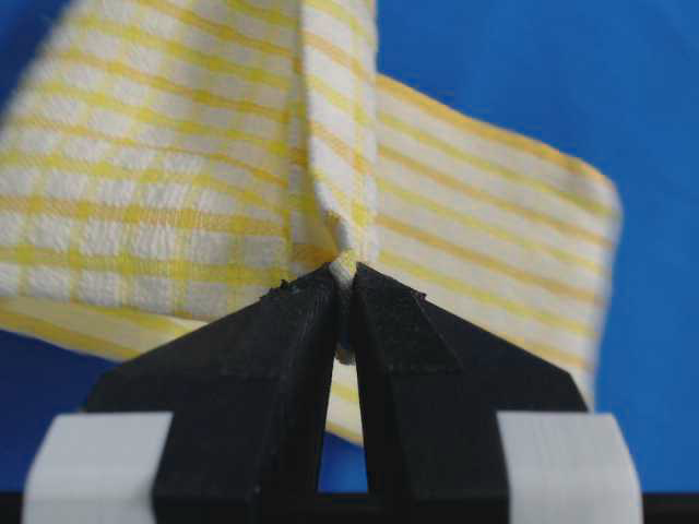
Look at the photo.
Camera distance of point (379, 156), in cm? 25.7 cm.
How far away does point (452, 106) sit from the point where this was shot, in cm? 28.0 cm.
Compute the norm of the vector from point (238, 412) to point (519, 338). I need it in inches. 7.4 in.
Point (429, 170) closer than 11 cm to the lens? No.
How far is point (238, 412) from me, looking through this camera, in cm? 7.9 cm.
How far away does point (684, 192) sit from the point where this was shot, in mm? 299 mm.
